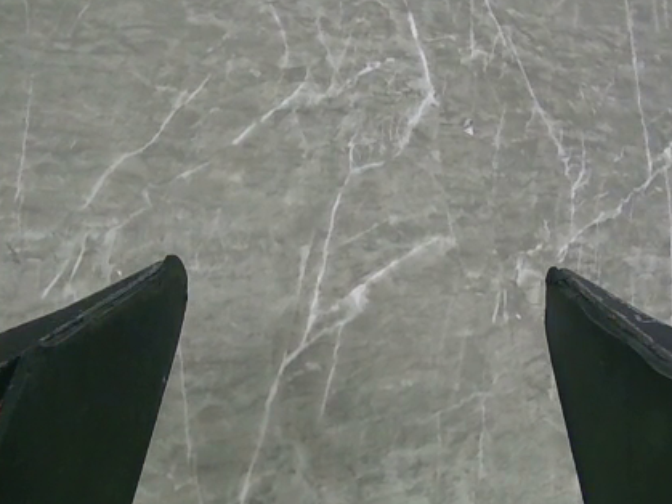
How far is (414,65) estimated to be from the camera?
514 mm

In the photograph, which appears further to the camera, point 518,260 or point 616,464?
point 518,260

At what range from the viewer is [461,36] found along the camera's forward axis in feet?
1.809

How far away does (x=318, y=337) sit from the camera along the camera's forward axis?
0.382 metres

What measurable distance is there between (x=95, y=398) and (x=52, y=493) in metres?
0.016

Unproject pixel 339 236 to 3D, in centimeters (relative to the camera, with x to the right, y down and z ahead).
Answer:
(0.3, -1.1, 41.7)

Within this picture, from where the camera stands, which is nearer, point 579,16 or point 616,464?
point 616,464

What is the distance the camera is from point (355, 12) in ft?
1.694

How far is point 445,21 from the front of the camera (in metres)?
0.552

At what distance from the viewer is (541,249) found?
1.552 feet

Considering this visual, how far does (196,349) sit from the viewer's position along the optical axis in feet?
1.168

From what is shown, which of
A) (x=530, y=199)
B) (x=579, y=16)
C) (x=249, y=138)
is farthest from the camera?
(x=579, y=16)

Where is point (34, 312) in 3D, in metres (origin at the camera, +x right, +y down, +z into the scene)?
(-0.154, 0.030, 0.336)

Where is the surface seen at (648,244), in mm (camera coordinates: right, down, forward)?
(269, -6, 518)

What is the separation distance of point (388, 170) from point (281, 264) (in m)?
0.115

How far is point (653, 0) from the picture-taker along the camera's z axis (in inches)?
27.98

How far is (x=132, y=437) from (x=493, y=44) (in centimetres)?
52.7

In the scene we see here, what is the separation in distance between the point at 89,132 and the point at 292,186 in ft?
0.423

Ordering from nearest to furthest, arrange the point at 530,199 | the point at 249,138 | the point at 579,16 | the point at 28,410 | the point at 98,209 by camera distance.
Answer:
the point at 28,410 → the point at 98,209 → the point at 249,138 → the point at 530,199 → the point at 579,16

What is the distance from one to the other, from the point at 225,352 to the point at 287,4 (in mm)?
288

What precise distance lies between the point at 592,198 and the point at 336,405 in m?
0.297

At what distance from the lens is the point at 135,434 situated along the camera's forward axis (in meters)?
0.128

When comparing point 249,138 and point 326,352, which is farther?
point 249,138
